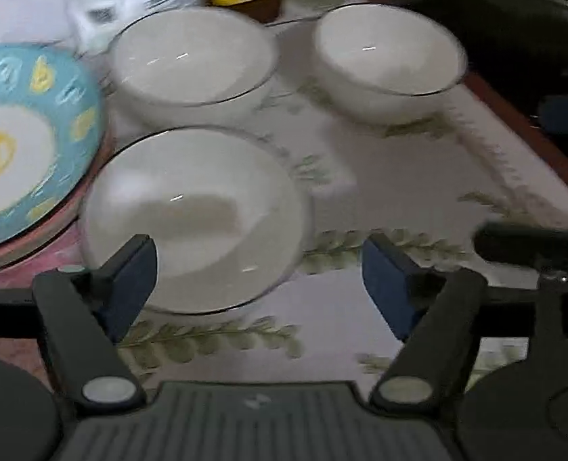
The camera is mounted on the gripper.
* **camera-to-floral cloth at [390, 176] distance:** 36.3 centimetres
* **the floral cloth at [390, 176]–the point at [296, 56] distance:** 15.2 centimetres
* **camera-to-point at [299, 73] distance:** 42.1 centimetres
* **the point at [443, 386]–the point at [51, 249] distance:** 28.9 centimetres
* **excess range of the point at [51, 249] relative to the point at [443, 386]:** 23.3 centimetres
* **the point at [11, 67] z-depth:** 34.5 centimetres
